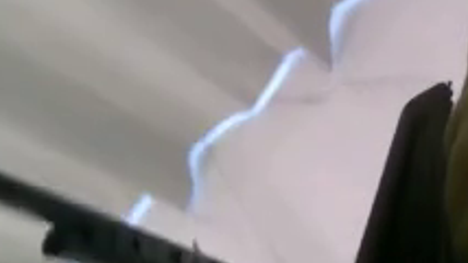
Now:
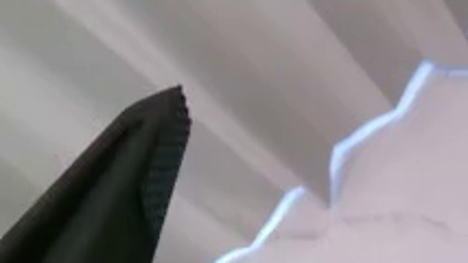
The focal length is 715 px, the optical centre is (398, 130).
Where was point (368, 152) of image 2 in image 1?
[369, 11]
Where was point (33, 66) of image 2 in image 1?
out of view
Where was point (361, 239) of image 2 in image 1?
[366, 103]
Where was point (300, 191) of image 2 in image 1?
[300, 53]
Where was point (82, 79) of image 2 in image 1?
out of view
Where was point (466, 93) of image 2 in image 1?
out of view
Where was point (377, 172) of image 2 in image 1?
[379, 33]
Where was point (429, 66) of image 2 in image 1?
out of view
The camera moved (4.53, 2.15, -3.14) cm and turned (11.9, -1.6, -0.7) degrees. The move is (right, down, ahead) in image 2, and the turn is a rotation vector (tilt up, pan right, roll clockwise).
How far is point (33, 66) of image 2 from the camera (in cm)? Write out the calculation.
In image 1: out of view, so can't triangulate
Depth by eye: about 106.8 cm
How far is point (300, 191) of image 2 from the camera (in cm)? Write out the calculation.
In image 1: (300, 53)
Lens distortion: small
With the camera's turn undone = (300, 53) rotated by (-11.9, 1.6, 0.7) degrees = (320, 201)
Shift in x = 320 - 300 = 20 px
Pixels from centre = 320 - 398 = -78 px
Depth = (focal length * move right - pixels from centre * move ahead) / shift = (715 * 4.53 - (-78) * (-3.14)) / 20 = (3238.95 - 244.92) / 20 = 2994.03 / 20 = 149.7 cm
